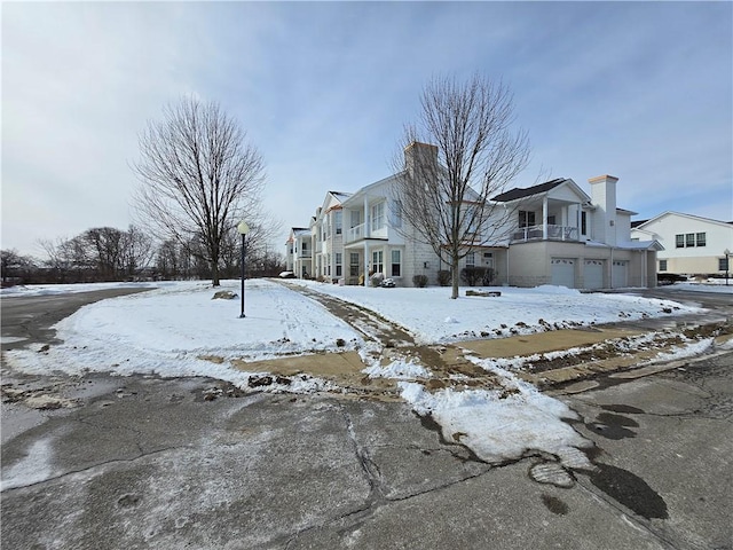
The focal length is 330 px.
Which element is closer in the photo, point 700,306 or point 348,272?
point 700,306

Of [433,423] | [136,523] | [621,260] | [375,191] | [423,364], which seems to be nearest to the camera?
[136,523]

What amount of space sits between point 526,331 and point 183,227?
18.6m

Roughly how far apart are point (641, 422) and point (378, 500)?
3135 mm

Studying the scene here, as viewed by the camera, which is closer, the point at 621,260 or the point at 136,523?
the point at 136,523

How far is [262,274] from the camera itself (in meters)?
53.1

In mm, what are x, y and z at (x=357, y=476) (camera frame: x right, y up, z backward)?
(-68, -1593, -2631)

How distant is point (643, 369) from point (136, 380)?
795 centimetres

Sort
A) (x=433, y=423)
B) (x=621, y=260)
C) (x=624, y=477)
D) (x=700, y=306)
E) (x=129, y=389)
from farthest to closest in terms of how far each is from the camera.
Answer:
(x=621, y=260), (x=700, y=306), (x=129, y=389), (x=433, y=423), (x=624, y=477)

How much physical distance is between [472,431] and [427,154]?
11.5 metres

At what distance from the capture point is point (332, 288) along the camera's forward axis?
61.3ft

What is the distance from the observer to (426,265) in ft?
68.5

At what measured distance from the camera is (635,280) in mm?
25547

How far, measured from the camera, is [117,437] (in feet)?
10.6

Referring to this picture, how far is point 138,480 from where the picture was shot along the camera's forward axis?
254cm

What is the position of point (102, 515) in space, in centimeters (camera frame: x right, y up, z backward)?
(-173, -157, -218)

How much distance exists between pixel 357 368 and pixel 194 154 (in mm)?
17349

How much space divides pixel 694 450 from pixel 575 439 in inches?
38.7

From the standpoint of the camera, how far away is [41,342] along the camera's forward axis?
23.0ft

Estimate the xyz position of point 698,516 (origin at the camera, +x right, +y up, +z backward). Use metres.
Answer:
(2.20, -1.60, -2.20)

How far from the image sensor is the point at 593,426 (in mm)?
3461

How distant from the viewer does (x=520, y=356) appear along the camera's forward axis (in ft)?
19.6
